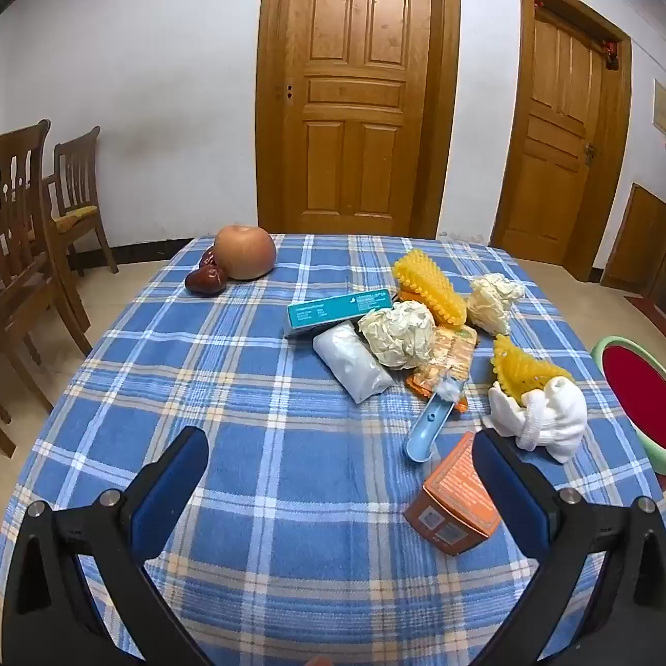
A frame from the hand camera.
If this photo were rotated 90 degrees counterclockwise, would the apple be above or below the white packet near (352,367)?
below

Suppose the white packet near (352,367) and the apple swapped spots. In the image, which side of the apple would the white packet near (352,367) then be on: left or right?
left

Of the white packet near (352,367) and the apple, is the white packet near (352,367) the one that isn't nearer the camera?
no

